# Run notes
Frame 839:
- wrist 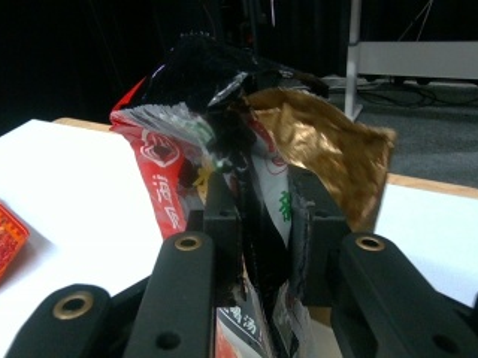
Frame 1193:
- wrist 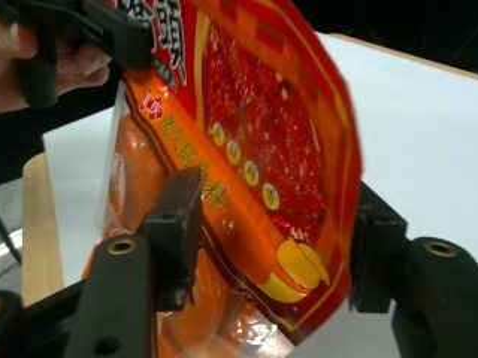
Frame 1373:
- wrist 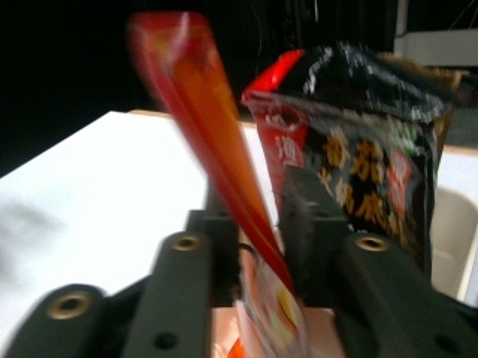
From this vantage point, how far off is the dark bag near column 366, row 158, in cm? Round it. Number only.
16
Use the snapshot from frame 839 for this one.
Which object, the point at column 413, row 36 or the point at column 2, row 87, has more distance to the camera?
point at column 413, row 36
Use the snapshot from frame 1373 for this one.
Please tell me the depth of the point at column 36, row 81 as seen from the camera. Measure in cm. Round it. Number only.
122
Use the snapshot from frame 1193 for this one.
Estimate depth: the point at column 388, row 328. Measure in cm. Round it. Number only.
21
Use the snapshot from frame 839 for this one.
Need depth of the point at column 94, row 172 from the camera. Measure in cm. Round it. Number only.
47
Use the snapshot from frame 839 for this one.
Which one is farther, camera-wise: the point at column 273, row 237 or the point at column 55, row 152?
point at column 55, row 152
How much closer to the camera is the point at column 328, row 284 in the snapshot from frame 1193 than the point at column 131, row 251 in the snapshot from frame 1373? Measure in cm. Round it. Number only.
29
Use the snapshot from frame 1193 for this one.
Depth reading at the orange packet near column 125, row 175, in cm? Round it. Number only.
19
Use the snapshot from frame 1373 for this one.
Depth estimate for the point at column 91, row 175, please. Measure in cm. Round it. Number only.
55
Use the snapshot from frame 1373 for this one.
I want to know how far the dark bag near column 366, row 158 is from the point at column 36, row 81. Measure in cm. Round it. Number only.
140
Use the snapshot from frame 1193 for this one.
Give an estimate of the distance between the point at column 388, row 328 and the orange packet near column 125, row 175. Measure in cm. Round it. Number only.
19
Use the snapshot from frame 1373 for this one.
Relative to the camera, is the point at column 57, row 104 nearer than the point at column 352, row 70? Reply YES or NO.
NO
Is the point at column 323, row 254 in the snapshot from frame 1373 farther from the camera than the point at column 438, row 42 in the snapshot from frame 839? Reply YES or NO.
NO
